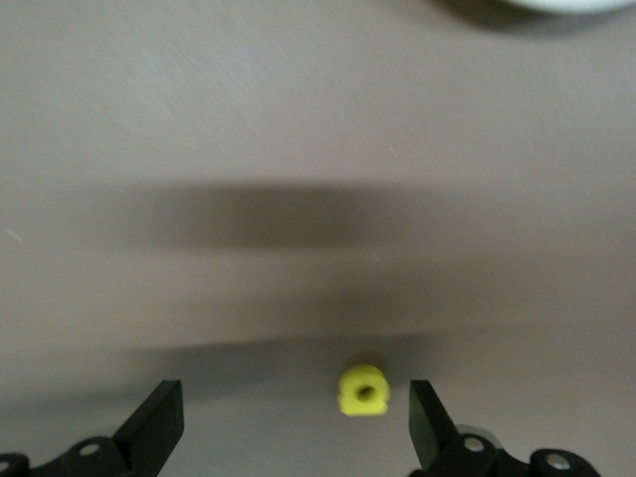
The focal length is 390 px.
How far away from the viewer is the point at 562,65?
0.603ft

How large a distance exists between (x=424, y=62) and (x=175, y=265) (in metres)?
0.147

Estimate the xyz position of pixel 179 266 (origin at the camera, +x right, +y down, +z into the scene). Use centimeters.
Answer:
(-6.6, 1.1, 17.8)

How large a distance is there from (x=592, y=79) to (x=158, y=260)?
22.6 centimetres

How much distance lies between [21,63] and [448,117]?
0.179m

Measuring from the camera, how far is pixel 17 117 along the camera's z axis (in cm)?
15.2

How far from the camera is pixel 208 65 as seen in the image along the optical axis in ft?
0.520

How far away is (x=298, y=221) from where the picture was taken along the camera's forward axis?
0.597 feet

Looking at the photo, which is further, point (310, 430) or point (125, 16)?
point (310, 430)

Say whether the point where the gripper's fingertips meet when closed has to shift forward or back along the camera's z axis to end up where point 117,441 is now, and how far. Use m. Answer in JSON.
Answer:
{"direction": "back", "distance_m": 0.052}

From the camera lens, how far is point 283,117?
0.554 ft

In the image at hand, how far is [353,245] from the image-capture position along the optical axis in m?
0.190

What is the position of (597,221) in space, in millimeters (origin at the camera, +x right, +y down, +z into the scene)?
(152, -12, 210)

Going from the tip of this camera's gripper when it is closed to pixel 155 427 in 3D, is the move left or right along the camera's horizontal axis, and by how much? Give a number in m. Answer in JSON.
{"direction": "left", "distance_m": 0.044}

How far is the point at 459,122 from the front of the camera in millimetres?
183

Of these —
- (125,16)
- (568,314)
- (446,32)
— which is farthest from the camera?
(568,314)

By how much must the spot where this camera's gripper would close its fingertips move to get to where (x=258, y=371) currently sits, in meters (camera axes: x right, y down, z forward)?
(-0.022, 0.004, 0.034)

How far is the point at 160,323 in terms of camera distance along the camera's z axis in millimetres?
183

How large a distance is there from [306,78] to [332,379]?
0.151 m

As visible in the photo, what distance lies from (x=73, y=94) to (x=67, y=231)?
57 millimetres

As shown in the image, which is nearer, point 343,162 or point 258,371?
point 343,162

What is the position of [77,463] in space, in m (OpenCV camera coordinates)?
(-0.062, 0.056, 0.097)

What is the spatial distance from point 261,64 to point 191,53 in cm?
2.9

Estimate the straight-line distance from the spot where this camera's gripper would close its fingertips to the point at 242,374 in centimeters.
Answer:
4.5

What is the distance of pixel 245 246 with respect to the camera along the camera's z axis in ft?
0.593

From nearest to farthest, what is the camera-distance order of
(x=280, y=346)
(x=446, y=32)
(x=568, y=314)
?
1. (x=446, y=32)
2. (x=280, y=346)
3. (x=568, y=314)
